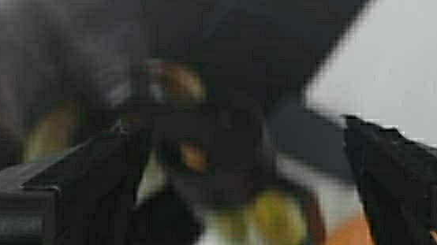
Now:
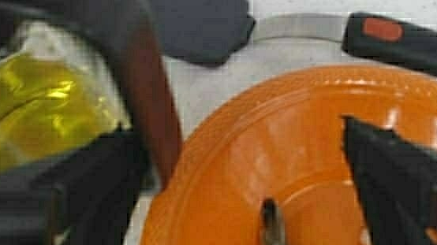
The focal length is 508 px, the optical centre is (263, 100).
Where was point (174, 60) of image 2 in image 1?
[323, 184]
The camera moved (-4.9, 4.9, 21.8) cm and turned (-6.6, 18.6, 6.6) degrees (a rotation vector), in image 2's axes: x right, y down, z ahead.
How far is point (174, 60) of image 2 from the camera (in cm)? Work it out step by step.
Match in image 1: (323, 184)
Lens distortion: small
Without the rotation = (323, 184) rotated by (6.6, -18.6, -6.6) degrees = (163, 127)
Disparity in y = 127 - 60 = 67 px
Pixels from centre = 127 - 100 = 27 px
Depth = (focal length × move down - pixels from centre × move ahead) / disparity = (508 × 4.9 - 27 × 21.8) / 67 = (2489.2 - 588.6) / 67 = 1900.6 / 67 = 28.4 cm
